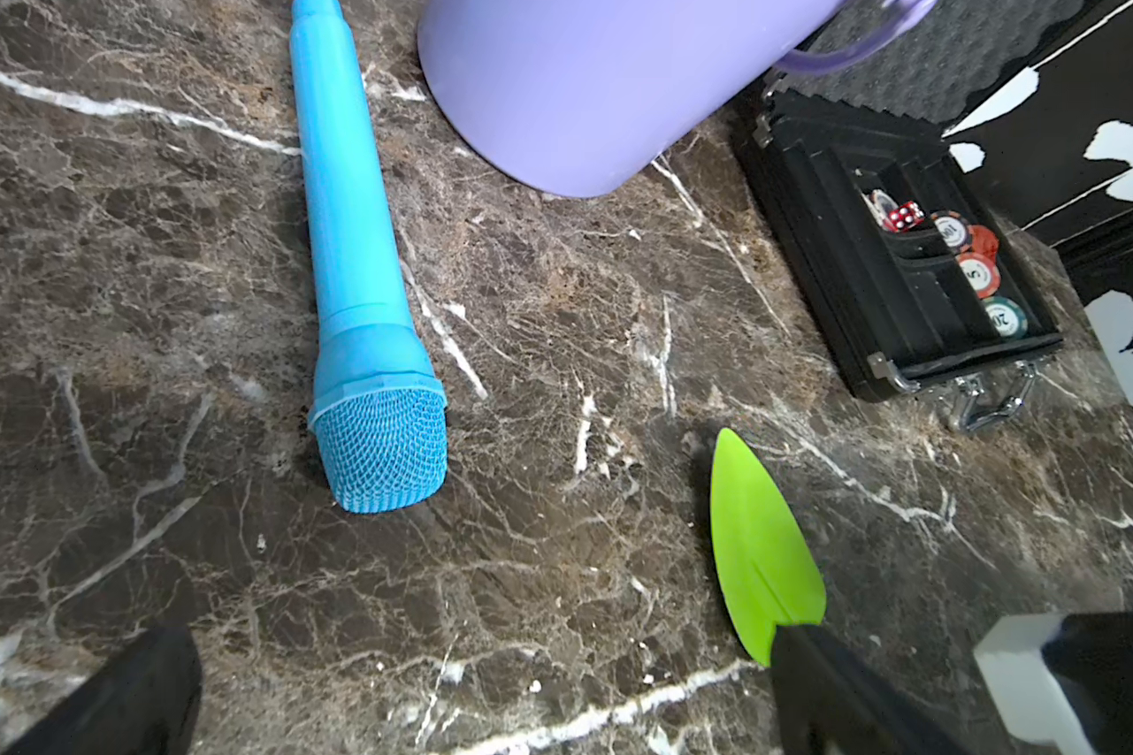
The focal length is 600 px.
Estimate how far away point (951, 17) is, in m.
0.455
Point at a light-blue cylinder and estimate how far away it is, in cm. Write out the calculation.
Pixel: (351, 231)
Endpoints: (360, 72), (382, 512)
Size in pixels = sqrt((382 - 360)^2 + (512 - 72)^2) = 441 px
Physical size: about 18.5 cm
Depth = focal length * physical size / size in pixels = 600 * 18.5 / 441 = 25.2 cm
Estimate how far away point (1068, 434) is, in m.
0.525
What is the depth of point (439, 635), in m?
0.217
